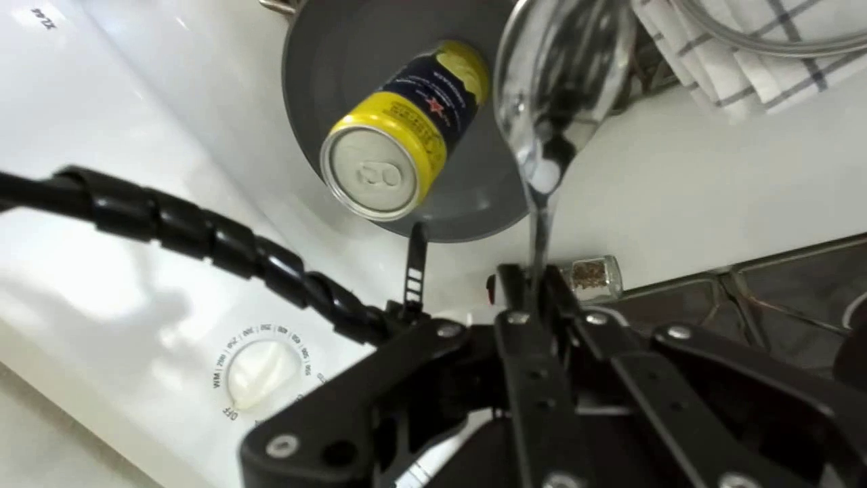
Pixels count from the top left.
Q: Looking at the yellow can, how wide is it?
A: 55 mm
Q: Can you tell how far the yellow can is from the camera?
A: 243 mm
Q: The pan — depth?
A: 378 mm
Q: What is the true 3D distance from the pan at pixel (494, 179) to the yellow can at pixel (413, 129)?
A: 146 mm
